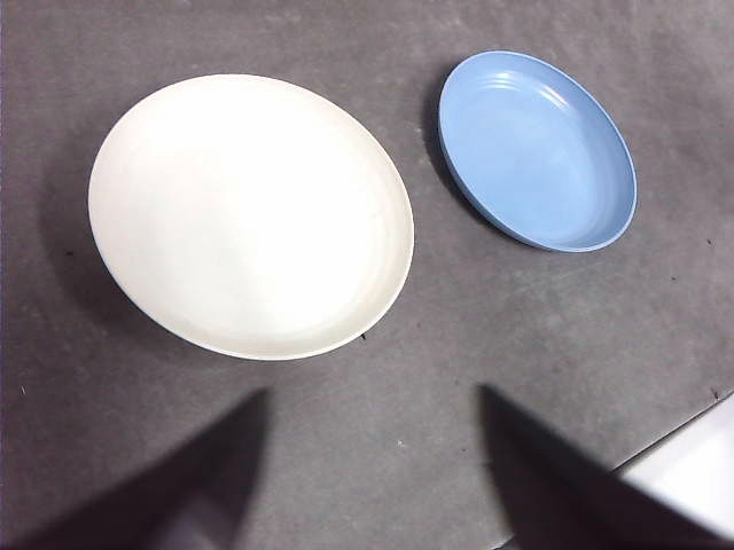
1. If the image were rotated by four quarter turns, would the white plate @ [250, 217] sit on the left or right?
Left.
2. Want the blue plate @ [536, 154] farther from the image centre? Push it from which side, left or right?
Left.
